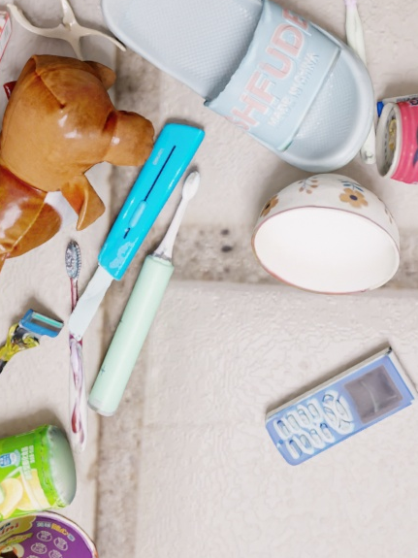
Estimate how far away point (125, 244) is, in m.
0.740
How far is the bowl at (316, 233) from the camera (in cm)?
70.2
